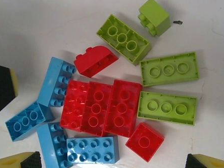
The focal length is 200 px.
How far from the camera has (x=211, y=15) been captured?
0.770 feet

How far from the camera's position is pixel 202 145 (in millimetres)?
218

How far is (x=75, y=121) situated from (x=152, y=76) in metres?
0.112

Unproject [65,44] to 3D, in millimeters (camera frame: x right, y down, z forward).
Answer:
(-68, -59, 294)

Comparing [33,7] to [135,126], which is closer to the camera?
[135,126]

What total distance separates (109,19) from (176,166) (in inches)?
7.64

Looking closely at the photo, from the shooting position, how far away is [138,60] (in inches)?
9.54

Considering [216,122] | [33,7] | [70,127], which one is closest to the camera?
[216,122]

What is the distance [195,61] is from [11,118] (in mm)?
255

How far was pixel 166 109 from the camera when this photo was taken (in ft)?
0.746

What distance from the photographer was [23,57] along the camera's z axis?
316 millimetres

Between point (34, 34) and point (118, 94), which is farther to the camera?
point (34, 34)

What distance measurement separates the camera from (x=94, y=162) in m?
0.236

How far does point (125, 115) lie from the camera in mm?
231

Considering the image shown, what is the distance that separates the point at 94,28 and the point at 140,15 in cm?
7.4

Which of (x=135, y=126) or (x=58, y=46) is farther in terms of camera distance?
(x=58, y=46)

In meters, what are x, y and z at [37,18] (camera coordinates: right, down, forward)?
(-0.119, -0.104, 0.317)

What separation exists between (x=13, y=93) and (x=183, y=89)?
0.205 meters

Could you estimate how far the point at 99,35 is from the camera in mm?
256

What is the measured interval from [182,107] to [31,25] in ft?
0.851

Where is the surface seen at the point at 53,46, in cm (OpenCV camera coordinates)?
(-8.9, -5.7, 30.0)

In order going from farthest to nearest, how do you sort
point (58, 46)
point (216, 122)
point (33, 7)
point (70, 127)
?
point (33, 7) > point (58, 46) > point (70, 127) > point (216, 122)

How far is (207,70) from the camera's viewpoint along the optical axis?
0.747 ft
